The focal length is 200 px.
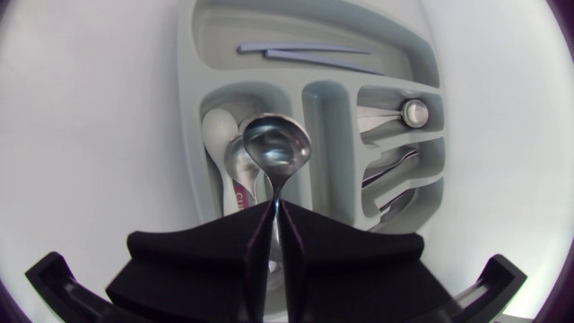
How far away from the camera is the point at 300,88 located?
13.0cm

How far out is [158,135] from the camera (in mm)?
127

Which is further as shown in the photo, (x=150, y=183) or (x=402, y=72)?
(x=402, y=72)

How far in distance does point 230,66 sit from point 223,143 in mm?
60

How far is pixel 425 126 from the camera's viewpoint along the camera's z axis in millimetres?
259

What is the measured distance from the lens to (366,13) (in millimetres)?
161

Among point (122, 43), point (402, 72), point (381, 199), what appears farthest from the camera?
point (402, 72)

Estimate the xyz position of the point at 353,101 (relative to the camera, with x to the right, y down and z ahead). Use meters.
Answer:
(0.058, -0.038, 0.148)

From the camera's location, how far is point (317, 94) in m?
0.162

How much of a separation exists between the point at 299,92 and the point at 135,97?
116mm

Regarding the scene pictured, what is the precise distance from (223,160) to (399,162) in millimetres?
231

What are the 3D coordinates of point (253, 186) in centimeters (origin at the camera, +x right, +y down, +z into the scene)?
(-1.8, 2.5, 14.2)

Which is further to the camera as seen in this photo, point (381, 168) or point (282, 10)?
point (381, 168)

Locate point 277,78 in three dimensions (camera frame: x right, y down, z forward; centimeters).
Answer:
(-0.1, -4.6, 12.4)

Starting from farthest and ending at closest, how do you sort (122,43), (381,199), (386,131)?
1. (386,131)
2. (381,199)
3. (122,43)

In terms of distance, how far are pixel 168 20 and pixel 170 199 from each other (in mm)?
141

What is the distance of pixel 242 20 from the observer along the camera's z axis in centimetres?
14.7

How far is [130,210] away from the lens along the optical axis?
11.8 cm

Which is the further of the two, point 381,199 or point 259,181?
point 381,199

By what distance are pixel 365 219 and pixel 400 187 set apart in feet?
0.351

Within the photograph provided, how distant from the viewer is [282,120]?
8.9cm

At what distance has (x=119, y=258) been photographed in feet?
0.362
